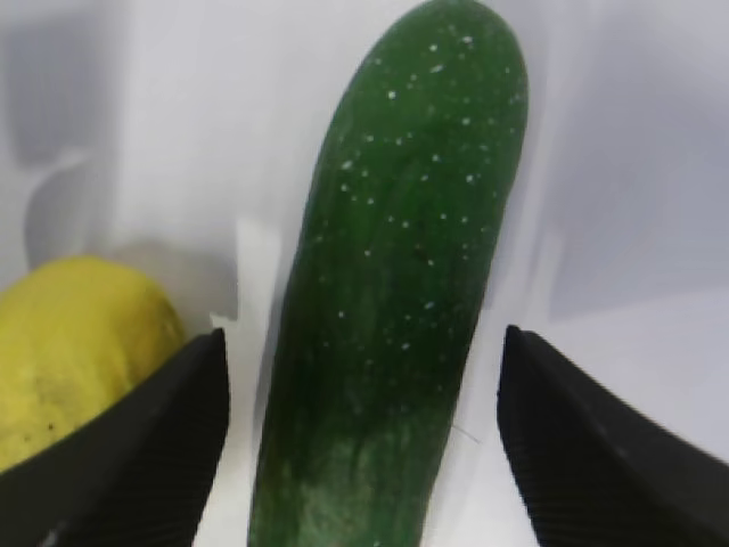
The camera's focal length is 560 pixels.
Q1. The lemon seen at (89,325) within 30 mm of the fingers' ends?
1: No
2: Yes
A1. 1

Q2. Would you say the end effector should go up or down, in its camera view, to point directly at the cucumber seen at (416,171)?
1: up
2: down
A2. 1

Q3. Test item: indicate whether the cucumber seen at (416,171) is located left or right of the gripper.
1: right
2: left
A3. 1

